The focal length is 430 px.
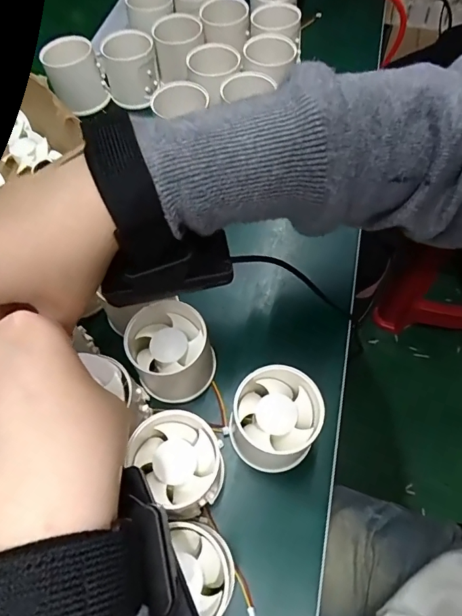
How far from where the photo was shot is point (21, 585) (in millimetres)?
104

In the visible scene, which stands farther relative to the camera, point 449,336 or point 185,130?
point 449,336

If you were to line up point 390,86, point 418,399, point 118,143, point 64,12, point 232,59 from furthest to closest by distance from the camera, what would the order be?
point 64,12
point 418,399
point 232,59
point 390,86
point 118,143

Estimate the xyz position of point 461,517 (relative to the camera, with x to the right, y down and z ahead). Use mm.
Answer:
(488, 444, 902)

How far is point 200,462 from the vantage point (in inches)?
9.61

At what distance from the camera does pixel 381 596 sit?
0.388 m

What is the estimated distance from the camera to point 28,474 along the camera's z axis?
0.400 feet

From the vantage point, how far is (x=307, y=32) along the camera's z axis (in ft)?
1.815

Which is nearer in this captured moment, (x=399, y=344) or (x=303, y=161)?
(x=303, y=161)

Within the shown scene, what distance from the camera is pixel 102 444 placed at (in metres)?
0.139

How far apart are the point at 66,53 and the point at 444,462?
3.484 feet

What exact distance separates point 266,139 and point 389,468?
38.26 inches

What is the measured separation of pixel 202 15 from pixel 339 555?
1.887 ft

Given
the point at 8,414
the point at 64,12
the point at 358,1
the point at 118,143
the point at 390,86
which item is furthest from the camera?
the point at 64,12

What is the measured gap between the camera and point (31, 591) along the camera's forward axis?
0.340ft

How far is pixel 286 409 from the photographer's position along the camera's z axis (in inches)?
10.06

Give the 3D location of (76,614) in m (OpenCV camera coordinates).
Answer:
(-0.038, 0.075, 0.105)

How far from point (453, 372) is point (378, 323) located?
0.219 m

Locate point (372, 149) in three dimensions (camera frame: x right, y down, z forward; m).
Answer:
(0.067, -0.076, 0.203)

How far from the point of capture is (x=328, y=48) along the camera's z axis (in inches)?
22.27

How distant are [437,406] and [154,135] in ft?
3.535

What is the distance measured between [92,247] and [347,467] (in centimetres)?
94.4
